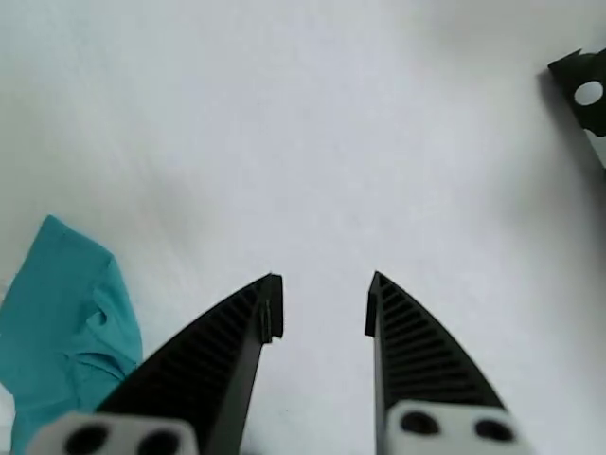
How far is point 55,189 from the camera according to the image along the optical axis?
243 millimetres

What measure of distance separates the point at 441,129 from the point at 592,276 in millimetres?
110

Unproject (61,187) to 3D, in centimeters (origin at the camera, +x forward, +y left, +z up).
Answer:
(24.2, 13.0, 2.0)

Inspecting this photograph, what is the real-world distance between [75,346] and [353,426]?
173 millimetres

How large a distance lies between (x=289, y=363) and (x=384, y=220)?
0.332 feet

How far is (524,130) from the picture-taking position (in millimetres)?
210

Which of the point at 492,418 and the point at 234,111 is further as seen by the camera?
the point at 234,111

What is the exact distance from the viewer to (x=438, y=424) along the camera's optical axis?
7.5 centimetres

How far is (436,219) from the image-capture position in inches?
8.89

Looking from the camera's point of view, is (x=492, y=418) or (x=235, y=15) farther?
(x=235, y=15)

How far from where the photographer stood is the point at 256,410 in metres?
0.261

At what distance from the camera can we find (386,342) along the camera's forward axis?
10.1cm

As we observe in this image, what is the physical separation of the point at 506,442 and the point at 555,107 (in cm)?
18.5

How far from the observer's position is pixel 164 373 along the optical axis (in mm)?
90

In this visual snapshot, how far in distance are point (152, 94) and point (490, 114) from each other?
0.170 metres

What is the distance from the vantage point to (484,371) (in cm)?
24.2

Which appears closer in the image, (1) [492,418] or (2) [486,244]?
(1) [492,418]

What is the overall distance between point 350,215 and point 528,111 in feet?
0.324

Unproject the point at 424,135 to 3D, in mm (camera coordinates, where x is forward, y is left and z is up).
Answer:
(216, -66, 44)

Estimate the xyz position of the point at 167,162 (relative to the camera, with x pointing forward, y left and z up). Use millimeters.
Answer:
(232, 68, 32)

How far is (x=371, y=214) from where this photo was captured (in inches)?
9.01
